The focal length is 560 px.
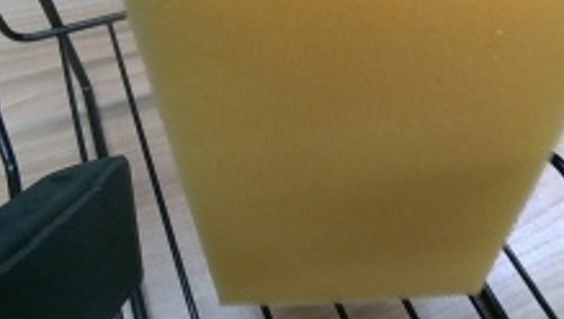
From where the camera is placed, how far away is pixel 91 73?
25.3 cm

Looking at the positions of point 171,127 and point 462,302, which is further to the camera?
point 462,302

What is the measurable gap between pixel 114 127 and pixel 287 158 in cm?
15.3

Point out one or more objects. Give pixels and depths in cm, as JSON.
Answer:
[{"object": "sponge", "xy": [364, 68], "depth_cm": 8.0}]

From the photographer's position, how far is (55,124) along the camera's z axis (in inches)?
9.33

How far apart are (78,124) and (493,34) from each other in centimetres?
17.5

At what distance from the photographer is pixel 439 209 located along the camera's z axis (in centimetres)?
11.0

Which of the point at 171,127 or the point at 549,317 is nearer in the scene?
the point at 171,127

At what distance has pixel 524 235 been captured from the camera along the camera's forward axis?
0.642ft

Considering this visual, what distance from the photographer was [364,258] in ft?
0.416

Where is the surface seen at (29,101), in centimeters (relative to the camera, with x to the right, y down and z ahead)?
(-10.3, -2.4, 24.5)

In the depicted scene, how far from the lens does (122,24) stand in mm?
270

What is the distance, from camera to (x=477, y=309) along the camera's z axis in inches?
7.10

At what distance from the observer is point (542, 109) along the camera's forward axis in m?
0.086

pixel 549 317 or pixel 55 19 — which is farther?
pixel 55 19

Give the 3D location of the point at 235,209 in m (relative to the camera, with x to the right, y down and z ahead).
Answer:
(-0.009, 0.010, 0.111)
